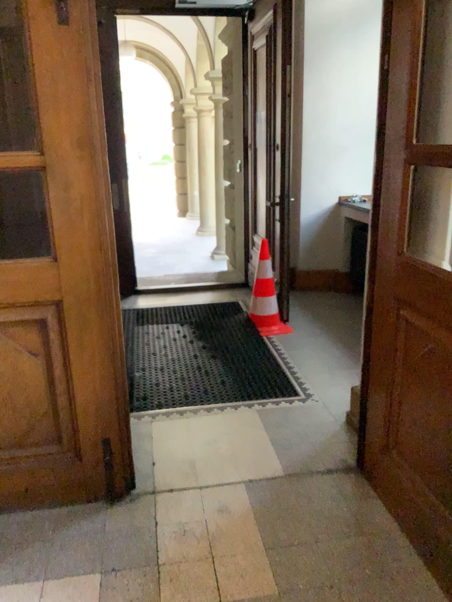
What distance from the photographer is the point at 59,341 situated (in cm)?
193

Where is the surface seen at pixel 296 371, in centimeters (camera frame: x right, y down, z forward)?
(47, 51, 335)

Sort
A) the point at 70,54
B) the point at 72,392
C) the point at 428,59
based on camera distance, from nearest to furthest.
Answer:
the point at 70,54 < the point at 428,59 < the point at 72,392

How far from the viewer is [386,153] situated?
189 cm

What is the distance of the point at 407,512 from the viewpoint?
1.89m

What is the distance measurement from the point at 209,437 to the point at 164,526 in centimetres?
67

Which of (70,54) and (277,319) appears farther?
(277,319)

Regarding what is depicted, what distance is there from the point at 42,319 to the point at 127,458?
704 millimetres

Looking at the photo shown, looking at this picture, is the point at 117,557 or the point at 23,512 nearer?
the point at 117,557

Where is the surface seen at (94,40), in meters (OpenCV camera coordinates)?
(-0.43, -0.85, 1.68)

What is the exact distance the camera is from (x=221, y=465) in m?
2.40

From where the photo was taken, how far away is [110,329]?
197 cm

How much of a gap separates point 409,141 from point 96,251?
1211mm

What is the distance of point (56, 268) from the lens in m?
1.85

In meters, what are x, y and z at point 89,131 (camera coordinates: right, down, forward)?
(-0.46, -0.56, 1.73)

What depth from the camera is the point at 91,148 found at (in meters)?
1.75

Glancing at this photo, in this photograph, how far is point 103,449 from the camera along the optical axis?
2.10m

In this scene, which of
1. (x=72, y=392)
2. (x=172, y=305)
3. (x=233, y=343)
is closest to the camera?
(x=72, y=392)

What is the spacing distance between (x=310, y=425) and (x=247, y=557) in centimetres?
96

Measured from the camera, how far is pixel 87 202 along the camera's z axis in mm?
1792

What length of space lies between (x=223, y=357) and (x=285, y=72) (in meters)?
2.22

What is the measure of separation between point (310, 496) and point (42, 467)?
44.5 inches
